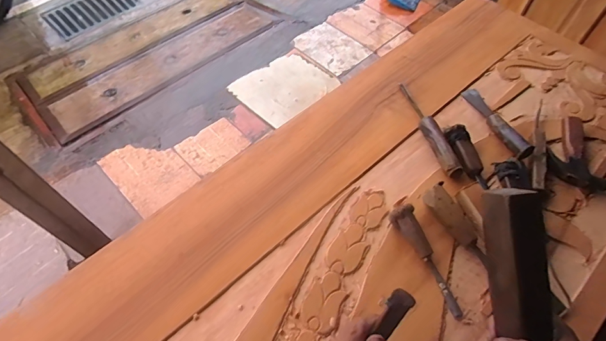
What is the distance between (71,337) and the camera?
536mm

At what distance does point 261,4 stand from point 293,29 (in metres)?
0.440

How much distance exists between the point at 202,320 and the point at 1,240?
1.493 m

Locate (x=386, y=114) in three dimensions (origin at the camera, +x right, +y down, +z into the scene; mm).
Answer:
(171, -114, 761)

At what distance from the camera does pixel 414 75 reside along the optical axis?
0.809m

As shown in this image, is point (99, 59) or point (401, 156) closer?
point (401, 156)

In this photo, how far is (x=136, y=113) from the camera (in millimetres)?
1956

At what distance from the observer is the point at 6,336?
20.97 inches

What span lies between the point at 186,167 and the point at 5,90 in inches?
55.73

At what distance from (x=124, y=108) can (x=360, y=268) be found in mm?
1819

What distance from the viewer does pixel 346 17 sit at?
7.668ft

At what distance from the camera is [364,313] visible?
1.796ft

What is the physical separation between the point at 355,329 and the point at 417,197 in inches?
12.73

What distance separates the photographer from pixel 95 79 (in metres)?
2.200

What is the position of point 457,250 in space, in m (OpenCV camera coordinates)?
(0.249, 0.129, 0.600)

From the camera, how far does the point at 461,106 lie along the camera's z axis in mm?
761

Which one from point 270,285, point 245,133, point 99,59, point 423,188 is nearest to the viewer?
point 270,285

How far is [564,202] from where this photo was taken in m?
0.642

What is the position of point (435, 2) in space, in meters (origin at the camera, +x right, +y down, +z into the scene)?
(0.865, -1.095, 2.440)

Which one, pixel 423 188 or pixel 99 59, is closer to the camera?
pixel 423 188

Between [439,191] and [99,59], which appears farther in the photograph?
[99,59]

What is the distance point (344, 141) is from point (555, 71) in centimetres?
50.6

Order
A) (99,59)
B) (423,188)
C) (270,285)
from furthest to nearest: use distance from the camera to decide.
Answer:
1. (99,59)
2. (423,188)
3. (270,285)
